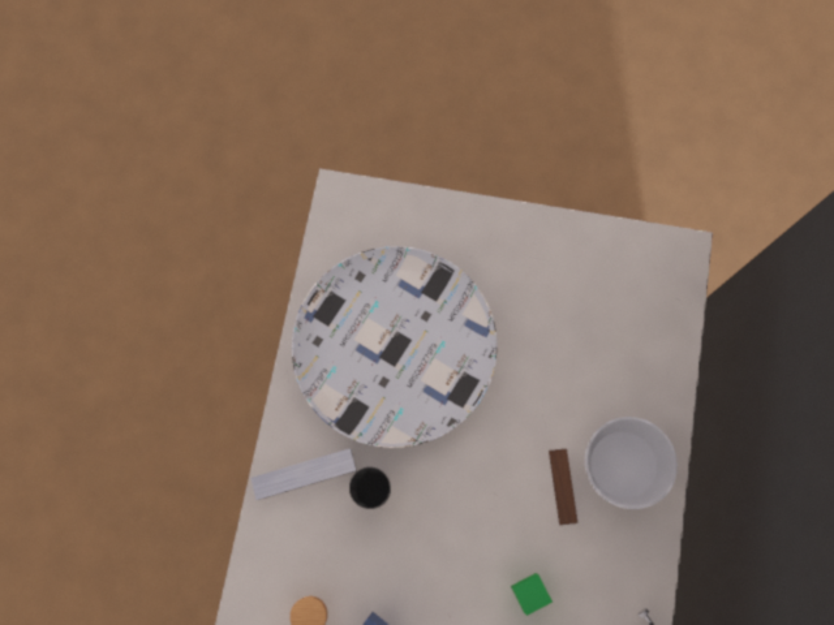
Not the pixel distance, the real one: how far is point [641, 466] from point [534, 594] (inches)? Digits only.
8.8
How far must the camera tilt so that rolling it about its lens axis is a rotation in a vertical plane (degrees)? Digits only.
76
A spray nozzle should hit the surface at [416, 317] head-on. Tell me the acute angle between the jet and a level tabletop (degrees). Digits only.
90
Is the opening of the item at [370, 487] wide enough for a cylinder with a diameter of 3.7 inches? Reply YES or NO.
NO.
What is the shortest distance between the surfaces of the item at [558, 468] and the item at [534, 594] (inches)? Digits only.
2.7
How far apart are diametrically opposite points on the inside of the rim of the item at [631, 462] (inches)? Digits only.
4.4
